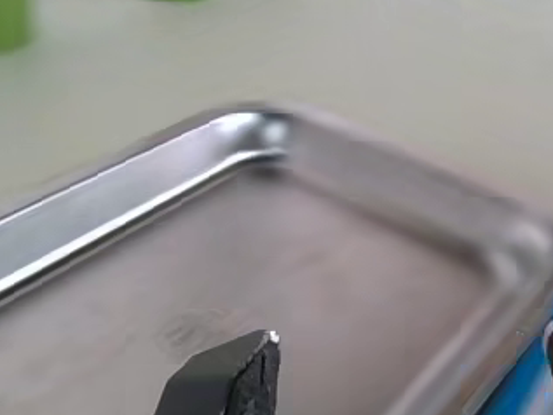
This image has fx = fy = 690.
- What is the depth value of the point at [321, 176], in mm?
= 377
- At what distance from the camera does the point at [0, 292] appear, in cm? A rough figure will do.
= 30
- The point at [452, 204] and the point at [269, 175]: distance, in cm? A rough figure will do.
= 10
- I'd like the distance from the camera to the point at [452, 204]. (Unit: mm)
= 336
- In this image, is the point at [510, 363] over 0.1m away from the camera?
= Yes.
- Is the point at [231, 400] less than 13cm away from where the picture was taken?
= Yes.
